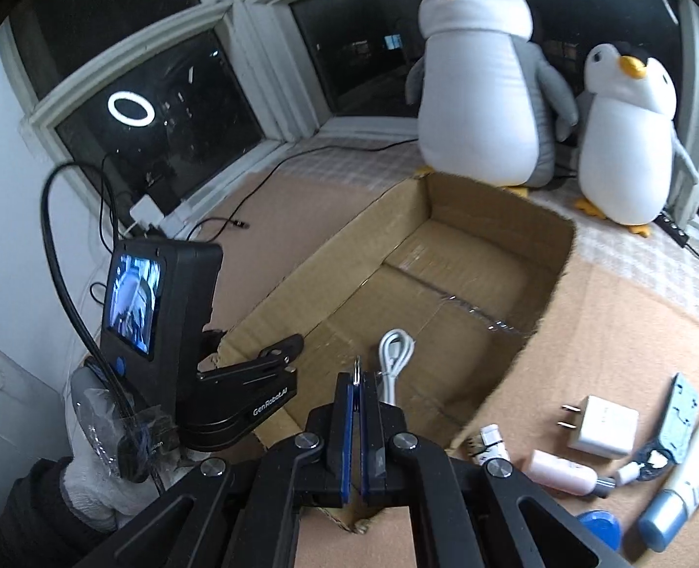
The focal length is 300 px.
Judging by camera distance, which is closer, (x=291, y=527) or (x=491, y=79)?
(x=291, y=527)

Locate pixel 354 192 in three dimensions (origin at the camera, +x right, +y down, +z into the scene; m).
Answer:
(0.006, -0.125, 0.403)

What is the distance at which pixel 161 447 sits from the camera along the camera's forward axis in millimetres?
105

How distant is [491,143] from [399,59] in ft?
0.880

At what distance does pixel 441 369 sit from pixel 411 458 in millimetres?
153

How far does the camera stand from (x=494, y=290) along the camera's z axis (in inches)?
9.36

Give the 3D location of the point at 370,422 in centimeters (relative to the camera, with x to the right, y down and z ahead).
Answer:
(0.6, 4.3, 8.8)

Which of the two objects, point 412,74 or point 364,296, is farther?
point 412,74

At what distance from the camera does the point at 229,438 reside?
129 mm

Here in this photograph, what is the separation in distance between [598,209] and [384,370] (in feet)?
1.011

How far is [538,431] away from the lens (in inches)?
6.38

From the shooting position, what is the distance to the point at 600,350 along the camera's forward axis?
0.177 meters

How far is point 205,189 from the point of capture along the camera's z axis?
54.1 cm

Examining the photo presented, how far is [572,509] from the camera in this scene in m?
0.116

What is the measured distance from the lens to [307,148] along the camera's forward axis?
0.571m

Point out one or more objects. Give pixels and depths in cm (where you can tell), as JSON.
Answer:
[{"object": "blue lid", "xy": [598, 526]}, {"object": "blue card", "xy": [679, 418]}, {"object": "white tube", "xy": [691, 472]}, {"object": "white charger", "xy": [603, 426], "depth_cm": 12.8}, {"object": "pink bottle", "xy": [561, 472], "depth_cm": 12.5}, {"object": "white cable", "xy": [393, 355]}]

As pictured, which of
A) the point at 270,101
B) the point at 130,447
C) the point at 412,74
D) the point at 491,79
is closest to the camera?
the point at 130,447

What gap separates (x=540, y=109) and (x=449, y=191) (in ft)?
0.496
